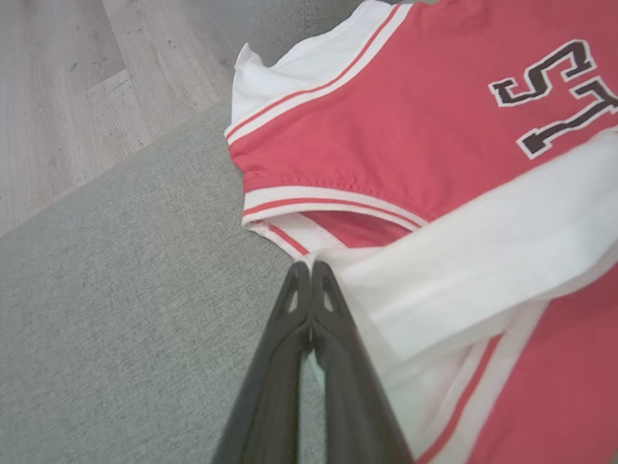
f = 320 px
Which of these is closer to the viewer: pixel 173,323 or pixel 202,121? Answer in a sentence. From the camera's viewpoint, the closer of pixel 173,323 and pixel 202,121 is pixel 173,323.
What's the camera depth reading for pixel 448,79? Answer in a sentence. Measured from the camera, pixel 448,79 is 0.185 m away.
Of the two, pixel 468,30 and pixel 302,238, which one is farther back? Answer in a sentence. Between pixel 468,30 and pixel 302,238, the more distant from the lens is pixel 468,30.
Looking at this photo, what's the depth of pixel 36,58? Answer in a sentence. As far as I can tell, pixel 36,58 is 0.977 m from the camera.
